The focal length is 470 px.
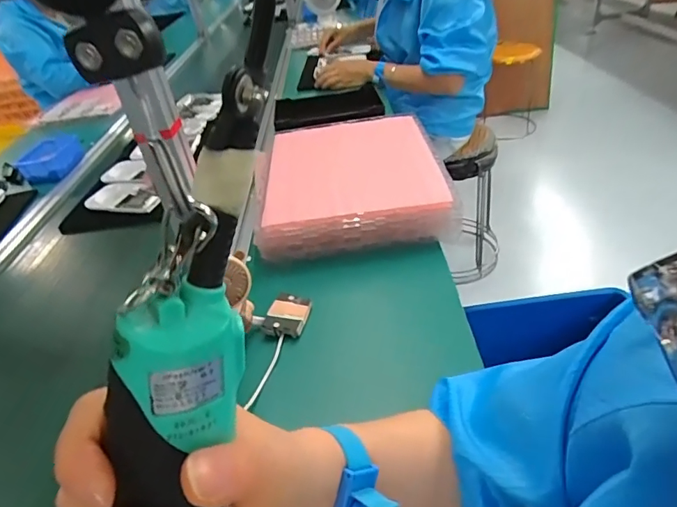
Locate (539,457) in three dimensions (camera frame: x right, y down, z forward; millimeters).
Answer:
(121, 123, 280)

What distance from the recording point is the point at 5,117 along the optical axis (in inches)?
86.02

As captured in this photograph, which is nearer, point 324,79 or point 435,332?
point 435,332

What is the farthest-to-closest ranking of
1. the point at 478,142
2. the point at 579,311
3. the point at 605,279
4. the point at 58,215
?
1. the point at 605,279
2. the point at 478,142
3. the point at 58,215
4. the point at 579,311

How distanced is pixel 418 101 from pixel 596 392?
1.17m

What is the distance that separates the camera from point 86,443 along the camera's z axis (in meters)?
0.16

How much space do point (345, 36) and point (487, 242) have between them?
894 millimetres

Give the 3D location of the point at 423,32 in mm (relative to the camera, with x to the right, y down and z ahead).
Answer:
(210, -545, 1140)

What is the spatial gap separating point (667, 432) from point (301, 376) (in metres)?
0.51

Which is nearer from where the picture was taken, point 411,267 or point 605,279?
point 411,267

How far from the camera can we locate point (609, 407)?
22.4cm

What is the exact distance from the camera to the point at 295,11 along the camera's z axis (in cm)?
177.6

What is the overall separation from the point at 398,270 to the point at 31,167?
855 millimetres

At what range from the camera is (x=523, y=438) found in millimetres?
297

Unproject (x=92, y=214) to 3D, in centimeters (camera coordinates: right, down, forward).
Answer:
(-46.4, -7.4, 87.9)

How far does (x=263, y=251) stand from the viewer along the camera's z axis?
0.69 meters

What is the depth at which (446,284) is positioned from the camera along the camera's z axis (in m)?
0.67

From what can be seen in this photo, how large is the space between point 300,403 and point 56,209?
64.1 centimetres

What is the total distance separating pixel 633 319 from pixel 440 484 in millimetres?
187

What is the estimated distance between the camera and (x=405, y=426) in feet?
1.12

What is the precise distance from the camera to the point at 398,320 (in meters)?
0.66

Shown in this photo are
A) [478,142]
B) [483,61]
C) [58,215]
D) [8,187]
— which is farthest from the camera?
[478,142]

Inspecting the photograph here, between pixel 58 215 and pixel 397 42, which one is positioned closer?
pixel 58 215
